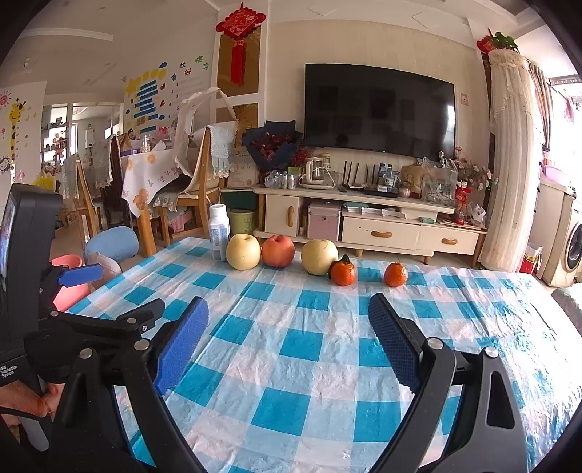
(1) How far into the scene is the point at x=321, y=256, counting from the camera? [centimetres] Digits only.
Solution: 45.1
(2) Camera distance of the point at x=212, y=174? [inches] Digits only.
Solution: 56.9
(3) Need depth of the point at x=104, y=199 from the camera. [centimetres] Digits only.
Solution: 135.2
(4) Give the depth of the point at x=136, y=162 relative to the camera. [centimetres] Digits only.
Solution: 118.0
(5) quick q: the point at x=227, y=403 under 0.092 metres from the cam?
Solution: no
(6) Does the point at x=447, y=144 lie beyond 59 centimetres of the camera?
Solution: yes
